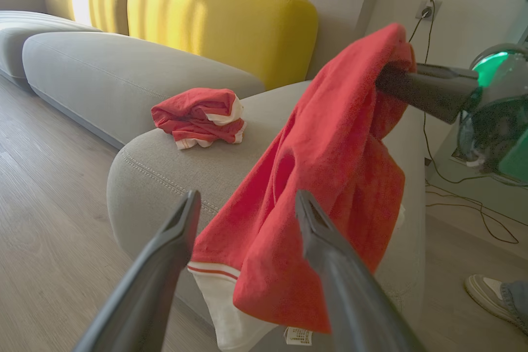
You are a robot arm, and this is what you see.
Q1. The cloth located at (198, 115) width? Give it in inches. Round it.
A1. Best guess: 4 in.

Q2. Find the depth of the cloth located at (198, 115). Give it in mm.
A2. 420 mm, roughly.

